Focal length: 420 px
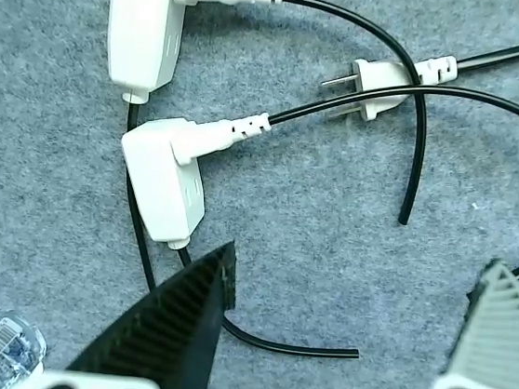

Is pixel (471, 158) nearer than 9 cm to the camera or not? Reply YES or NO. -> NO
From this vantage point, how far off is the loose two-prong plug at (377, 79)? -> In camera coordinates, the loose two-prong plug at (377, 79) has a depth of 16.4 cm.
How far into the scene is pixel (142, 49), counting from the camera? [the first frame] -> The camera is separated from pixel (142, 49) by 15.1 cm.
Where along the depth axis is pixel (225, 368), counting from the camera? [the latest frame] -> From the lens, pixel (225, 368) is about 24.0 cm away.
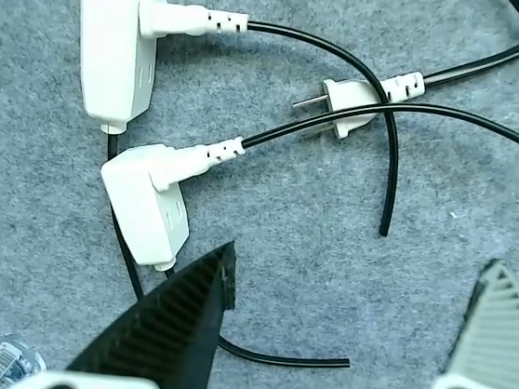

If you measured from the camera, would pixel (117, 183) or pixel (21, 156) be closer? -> Looking at pixel (117, 183) and pixel (21, 156), what sits nearer the lens is pixel (117, 183).
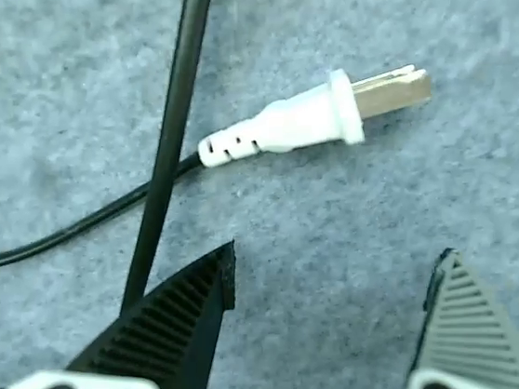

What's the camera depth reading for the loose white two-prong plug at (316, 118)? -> Measured from the camera, the loose white two-prong plug at (316, 118) is 9.0 cm away.
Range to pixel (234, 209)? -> From where the picture was taken, pixel (234, 209) is about 12.2 cm away.
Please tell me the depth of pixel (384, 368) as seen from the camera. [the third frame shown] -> Measured from the camera, pixel (384, 368) is 15.7 cm away.
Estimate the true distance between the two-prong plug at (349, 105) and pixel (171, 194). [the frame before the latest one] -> The Euclidean distance from the two-prong plug at (349, 105) to pixel (171, 194) measures 8.4 cm.
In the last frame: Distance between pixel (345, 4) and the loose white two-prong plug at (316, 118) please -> As the crow flies, pixel (345, 4) to the loose white two-prong plug at (316, 118) is 2.9 cm.
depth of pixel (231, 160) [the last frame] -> The z-distance from the camera to pixel (231, 160) is 10.4 cm.
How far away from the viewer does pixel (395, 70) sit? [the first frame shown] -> The range from the camera to pixel (395, 70) is 16.4 cm.
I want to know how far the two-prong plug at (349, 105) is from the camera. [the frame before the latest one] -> The two-prong plug at (349, 105) is at a depth of 16.8 cm.
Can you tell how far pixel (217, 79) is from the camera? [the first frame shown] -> Along the camera's viewing axis, pixel (217, 79) is 18.1 cm out.
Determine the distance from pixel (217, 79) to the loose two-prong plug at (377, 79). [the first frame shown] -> The vector from pixel (217, 79) to the loose two-prong plug at (377, 79) has a length of 6.6 cm.
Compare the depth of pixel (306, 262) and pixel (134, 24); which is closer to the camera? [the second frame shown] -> Looking at pixel (306, 262) and pixel (134, 24), what sits nearer the lens is pixel (134, 24).
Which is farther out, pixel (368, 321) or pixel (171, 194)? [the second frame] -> Out of pixel (368, 321) and pixel (171, 194), the one further from the camera is pixel (368, 321).
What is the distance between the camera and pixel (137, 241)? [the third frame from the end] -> The camera sees pixel (137, 241) at a depth of 20.5 cm.
